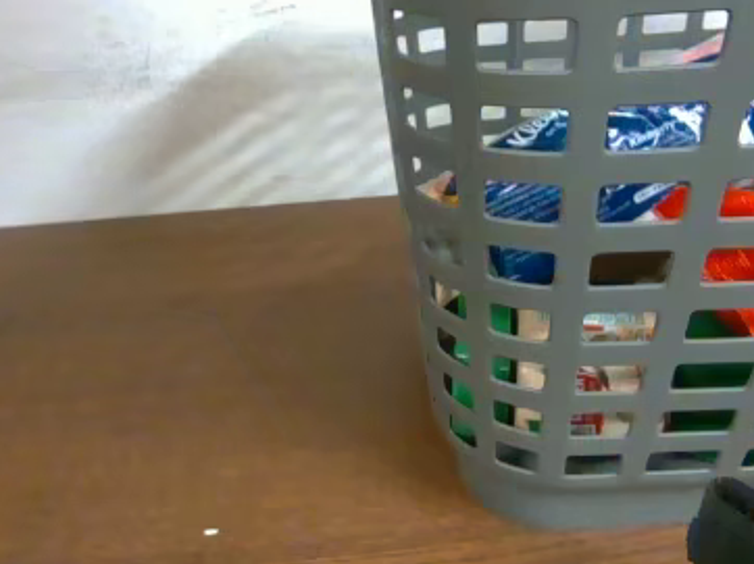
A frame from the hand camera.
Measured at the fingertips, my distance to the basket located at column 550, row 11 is 12.8 centimetres.
